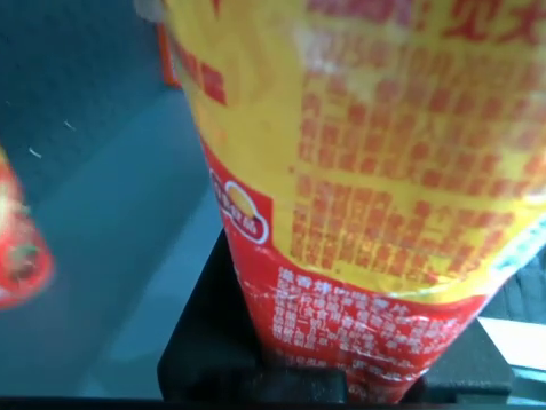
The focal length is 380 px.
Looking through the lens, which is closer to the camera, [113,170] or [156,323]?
[156,323]

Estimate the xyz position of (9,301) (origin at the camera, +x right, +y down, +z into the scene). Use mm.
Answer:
(-200, 73, 284)

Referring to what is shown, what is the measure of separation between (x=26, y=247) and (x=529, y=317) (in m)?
0.486

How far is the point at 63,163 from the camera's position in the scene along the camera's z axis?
1.327ft

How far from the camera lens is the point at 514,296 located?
41.8 centimetres

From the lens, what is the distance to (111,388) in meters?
0.258

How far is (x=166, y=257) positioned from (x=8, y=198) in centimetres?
13.5

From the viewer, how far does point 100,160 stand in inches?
17.20

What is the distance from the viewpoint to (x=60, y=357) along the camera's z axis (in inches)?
10.62

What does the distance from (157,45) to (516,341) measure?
571mm

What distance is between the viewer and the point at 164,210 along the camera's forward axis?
0.391 m

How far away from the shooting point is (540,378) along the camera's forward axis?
0.351 m

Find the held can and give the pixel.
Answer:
(374, 171)

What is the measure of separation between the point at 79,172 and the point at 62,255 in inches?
4.77

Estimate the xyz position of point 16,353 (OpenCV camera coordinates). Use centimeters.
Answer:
(-18.4, 10.7, 26.9)

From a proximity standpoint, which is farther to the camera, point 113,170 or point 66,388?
point 113,170

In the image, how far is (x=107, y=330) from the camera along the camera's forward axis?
0.289m
